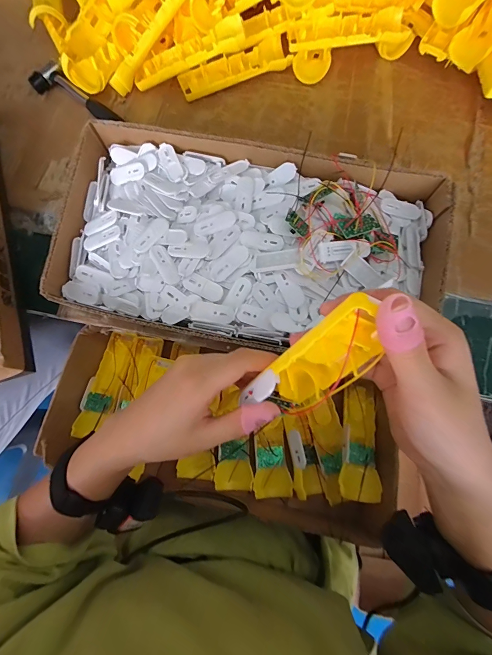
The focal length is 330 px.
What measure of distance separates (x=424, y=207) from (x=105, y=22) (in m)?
0.530

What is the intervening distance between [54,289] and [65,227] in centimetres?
7.1

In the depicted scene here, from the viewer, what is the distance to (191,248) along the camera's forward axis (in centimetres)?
36.1

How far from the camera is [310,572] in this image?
1.269ft

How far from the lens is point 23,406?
0.594m

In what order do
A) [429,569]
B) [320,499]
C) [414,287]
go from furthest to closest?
[320,499]
[414,287]
[429,569]

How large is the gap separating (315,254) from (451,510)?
0.795ft

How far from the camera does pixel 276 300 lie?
349mm

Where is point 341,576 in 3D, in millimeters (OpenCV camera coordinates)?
(125, 324, 426)

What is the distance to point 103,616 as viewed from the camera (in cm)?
24.4

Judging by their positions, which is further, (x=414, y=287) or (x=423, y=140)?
(x=423, y=140)

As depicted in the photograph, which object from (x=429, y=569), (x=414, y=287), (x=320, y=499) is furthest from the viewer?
(x=320, y=499)

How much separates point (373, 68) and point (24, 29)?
0.563 meters

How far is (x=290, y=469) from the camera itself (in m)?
0.440

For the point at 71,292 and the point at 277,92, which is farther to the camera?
the point at 277,92

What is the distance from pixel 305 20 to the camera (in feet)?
1.508

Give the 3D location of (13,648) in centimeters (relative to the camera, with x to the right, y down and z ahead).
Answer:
(-15.5, 21.4, 21.8)

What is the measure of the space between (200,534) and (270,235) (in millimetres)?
362

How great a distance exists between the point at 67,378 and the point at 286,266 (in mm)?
335

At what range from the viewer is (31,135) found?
0.480m

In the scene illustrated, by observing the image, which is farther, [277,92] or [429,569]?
[277,92]

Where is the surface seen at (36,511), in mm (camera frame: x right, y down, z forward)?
(-192, 169, 299)

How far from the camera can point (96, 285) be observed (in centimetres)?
37.2
